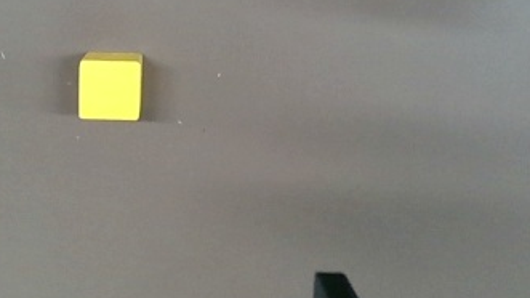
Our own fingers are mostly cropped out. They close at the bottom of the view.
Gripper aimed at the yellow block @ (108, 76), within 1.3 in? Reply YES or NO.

NO

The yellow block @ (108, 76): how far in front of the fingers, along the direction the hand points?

approximately 344 mm

